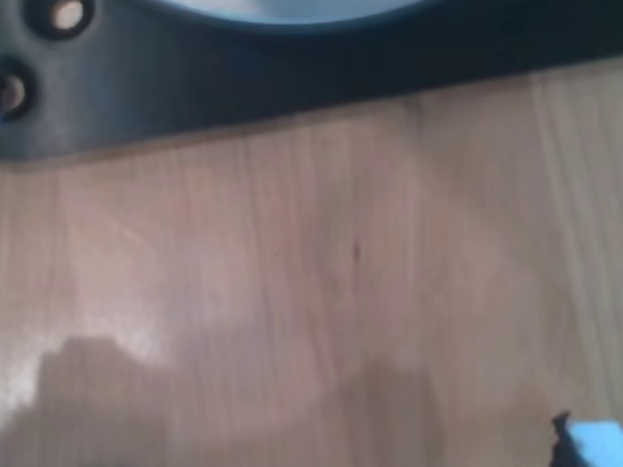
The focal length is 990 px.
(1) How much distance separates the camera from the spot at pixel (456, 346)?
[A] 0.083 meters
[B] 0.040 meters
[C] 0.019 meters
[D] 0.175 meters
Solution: [D] 0.175 meters
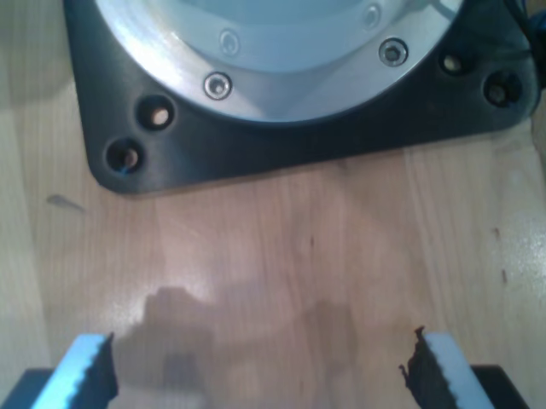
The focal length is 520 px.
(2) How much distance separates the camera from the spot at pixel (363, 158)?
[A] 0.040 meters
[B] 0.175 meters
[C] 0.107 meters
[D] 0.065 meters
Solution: [B] 0.175 meters
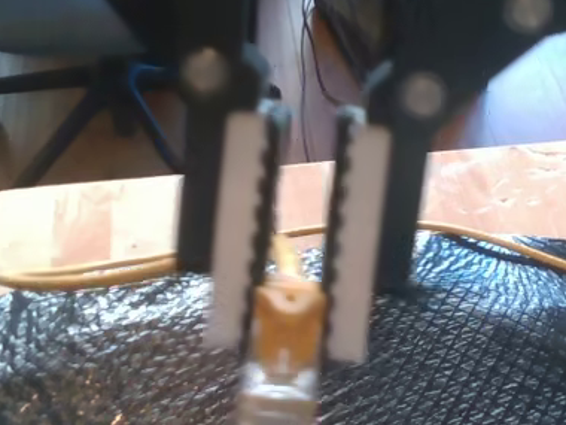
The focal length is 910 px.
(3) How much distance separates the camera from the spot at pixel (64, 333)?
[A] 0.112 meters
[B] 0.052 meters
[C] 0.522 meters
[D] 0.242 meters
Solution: [C] 0.522 meters
